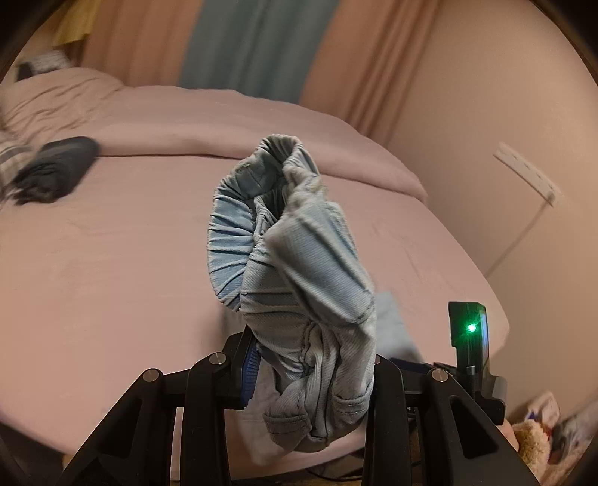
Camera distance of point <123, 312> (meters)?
Around 0.208 m.
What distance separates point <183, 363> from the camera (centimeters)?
Looks like 19.7 cm.
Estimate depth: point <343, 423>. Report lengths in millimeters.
Somewhere near 70 mm.
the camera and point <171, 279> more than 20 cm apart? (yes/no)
yes
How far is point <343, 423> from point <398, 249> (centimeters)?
Approximately 48.9 cm.
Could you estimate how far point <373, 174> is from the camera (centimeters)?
76.4 cm, roughly.
